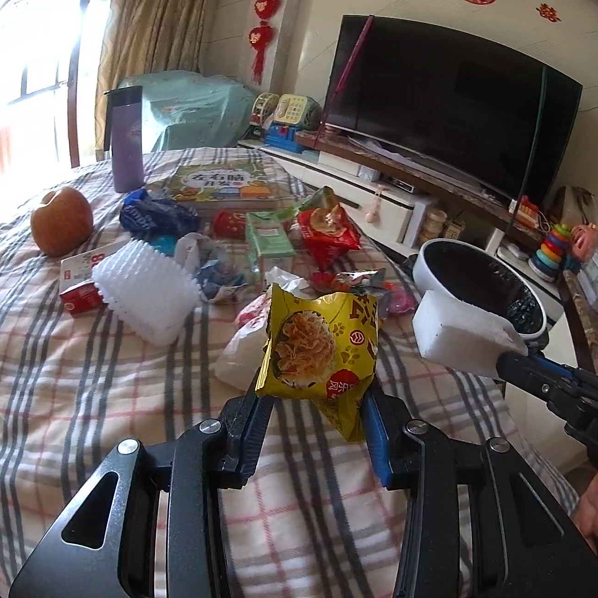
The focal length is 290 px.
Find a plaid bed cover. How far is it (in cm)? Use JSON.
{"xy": [289, 530], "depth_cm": 11.5}
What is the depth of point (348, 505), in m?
0.137
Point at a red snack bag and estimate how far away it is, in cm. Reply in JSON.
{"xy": [330, 233], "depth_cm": 30.9}
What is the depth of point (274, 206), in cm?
37.7
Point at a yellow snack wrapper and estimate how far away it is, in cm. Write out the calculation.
Pixel: (322, 343)
Endpoints: (265, 353), (374, 370)
Size in the image = √((374 - 265)² + (370 - 353)²) = 110 px
Physical size ≈ 4.0 cm
Depth = focal length × physical size / size in the image = 290 × 4.0 / 110 = 10.5 cm
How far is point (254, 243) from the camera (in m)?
0.252
